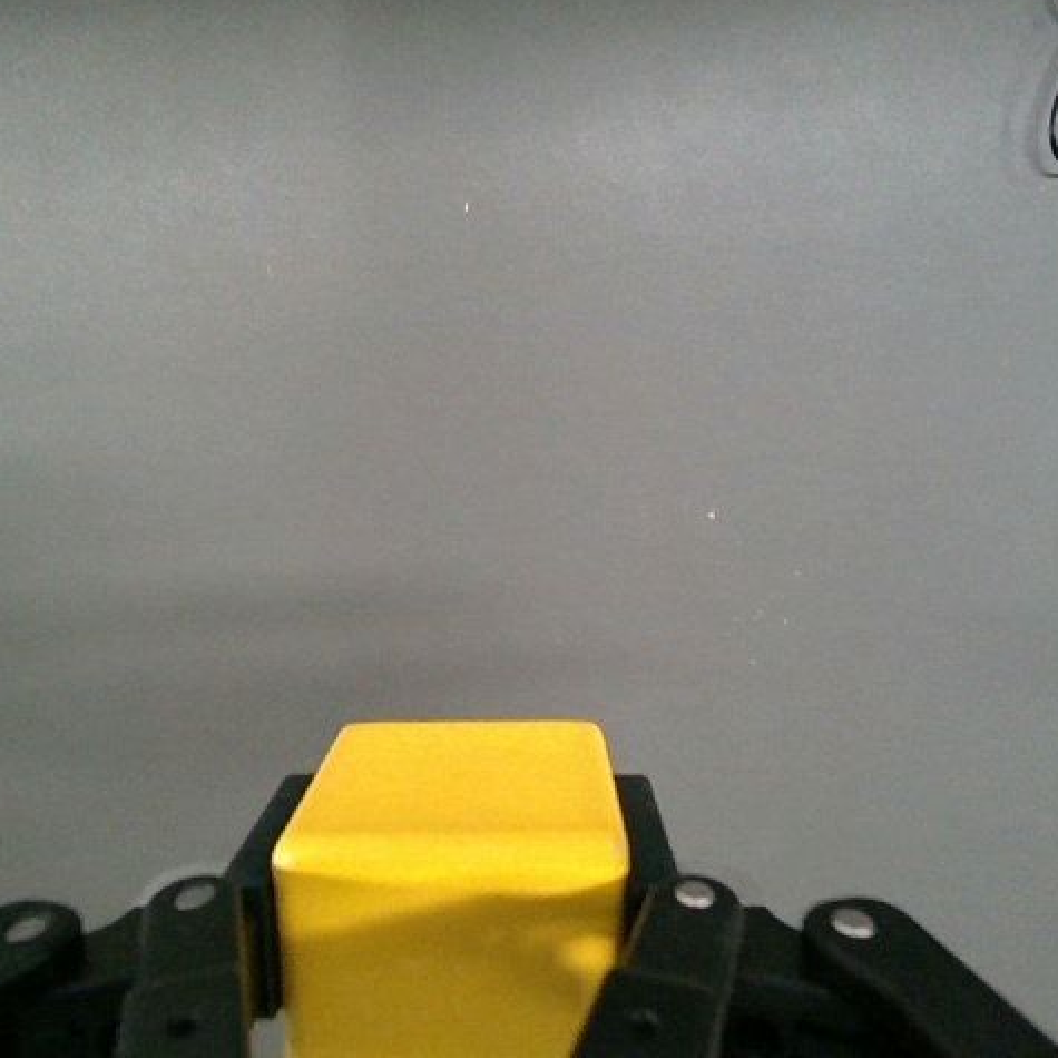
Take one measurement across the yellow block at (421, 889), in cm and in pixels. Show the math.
Physical span: about 4.8 cm
Endpoints: (275, 889), (627, 889)
Apparent span = 627 - 275 = 352 px
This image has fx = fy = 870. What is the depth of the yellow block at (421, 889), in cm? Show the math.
Distance = focal length * physical span / apparent span = 870 * 4.8 / 352 = 11.9 cm
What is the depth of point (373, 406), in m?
0.523
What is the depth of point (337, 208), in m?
0.496
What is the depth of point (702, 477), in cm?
52.8
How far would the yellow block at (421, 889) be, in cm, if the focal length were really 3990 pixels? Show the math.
Distance = focal length * physical span / apparent span = 3990 * 4.8 / 352 = 54.4 cm
